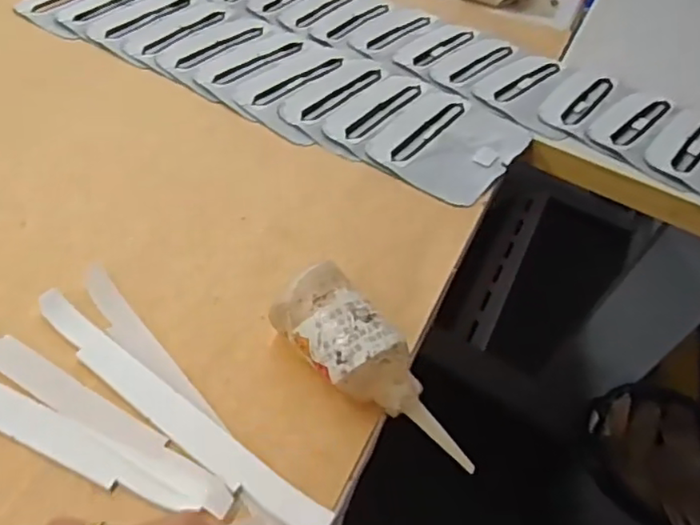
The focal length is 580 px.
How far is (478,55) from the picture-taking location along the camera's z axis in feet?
2.683

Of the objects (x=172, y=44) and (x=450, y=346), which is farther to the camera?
(x=450, y=346)

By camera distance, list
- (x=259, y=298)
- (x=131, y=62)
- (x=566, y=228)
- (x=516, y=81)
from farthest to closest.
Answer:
(x=566, y=228) → (x=516, y=81) → (x=131, y=62) → (x=259, y=298)

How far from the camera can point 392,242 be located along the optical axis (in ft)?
1.788

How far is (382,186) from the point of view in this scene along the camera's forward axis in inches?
23.64

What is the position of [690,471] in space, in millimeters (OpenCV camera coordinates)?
(551, 338, 1135)

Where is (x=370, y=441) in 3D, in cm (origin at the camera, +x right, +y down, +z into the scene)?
(1.0, 11.8, 41.4)

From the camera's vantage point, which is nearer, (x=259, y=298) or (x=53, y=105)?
(x=259, y=298)

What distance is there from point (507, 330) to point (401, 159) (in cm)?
82.6

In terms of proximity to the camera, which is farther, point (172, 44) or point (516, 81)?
point (516, 81)

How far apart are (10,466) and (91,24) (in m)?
0.563

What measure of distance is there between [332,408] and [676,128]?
0.599m

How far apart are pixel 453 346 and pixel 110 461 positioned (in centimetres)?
104.1

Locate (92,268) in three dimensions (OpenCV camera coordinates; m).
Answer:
(-0.215, 0.006, 0.455)

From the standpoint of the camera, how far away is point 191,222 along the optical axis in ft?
1.692

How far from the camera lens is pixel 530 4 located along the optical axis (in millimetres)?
970

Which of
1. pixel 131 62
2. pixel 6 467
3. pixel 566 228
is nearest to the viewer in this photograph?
pixel 6 467

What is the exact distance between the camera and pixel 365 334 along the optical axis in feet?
1.342

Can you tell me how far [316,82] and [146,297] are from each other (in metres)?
0.372

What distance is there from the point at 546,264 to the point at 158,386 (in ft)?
4.228

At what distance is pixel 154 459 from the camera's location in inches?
14.73

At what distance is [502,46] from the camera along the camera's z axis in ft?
2.782

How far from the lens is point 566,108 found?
2.488 feet
